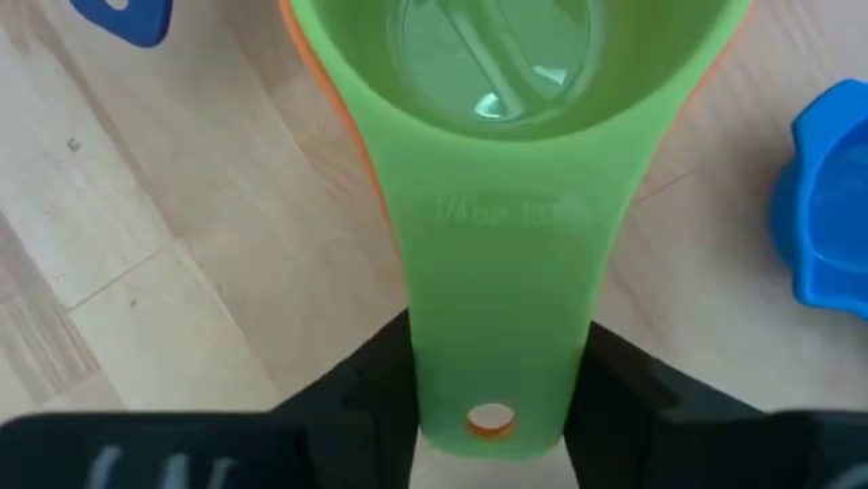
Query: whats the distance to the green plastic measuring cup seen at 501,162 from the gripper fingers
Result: 0.057 meters.
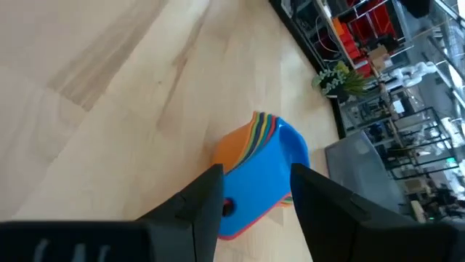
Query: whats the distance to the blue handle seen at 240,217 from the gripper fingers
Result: 0.037 meters.
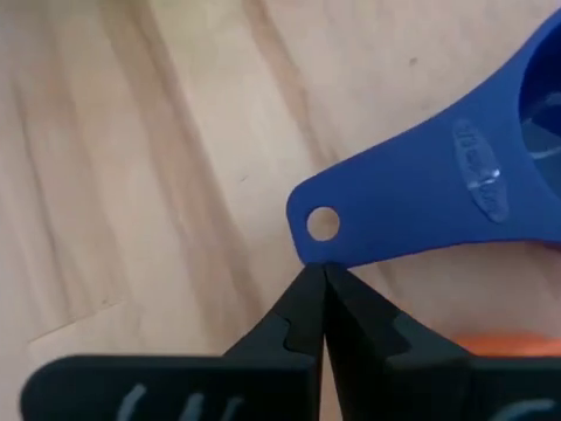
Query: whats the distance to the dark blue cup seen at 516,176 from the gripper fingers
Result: 0.055 meters.
